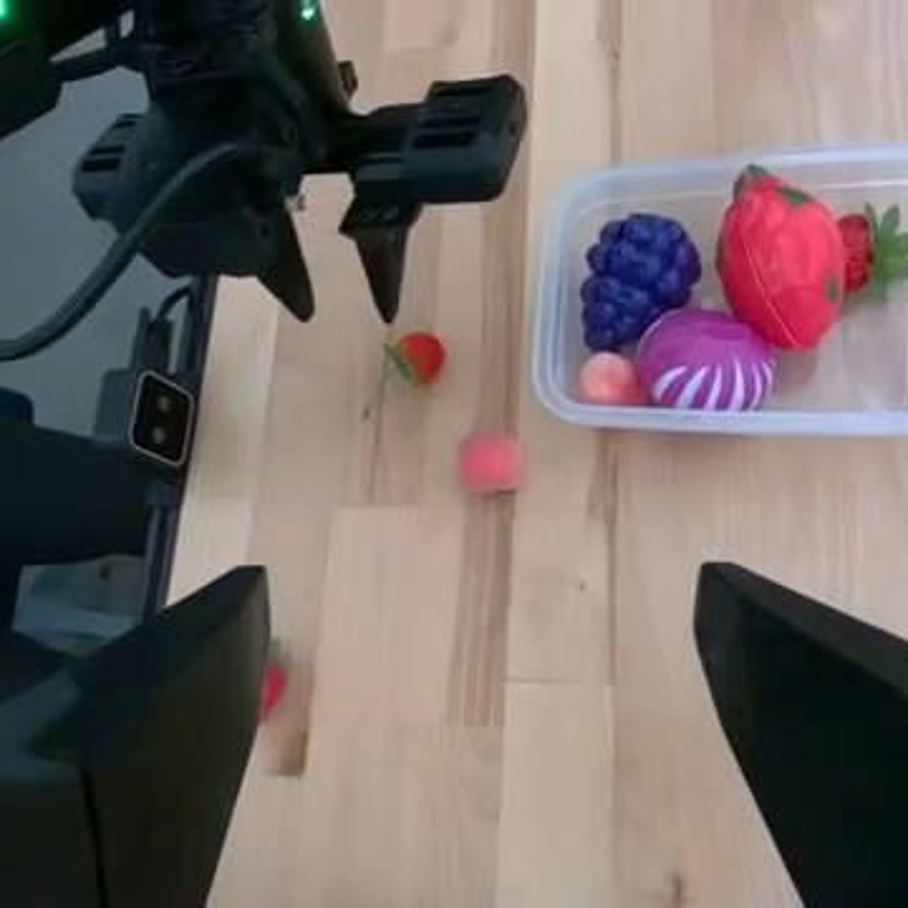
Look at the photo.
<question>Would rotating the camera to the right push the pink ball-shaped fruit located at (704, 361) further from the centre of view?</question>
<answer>no</answer>
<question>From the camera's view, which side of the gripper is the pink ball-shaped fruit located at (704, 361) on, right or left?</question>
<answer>right</answer>
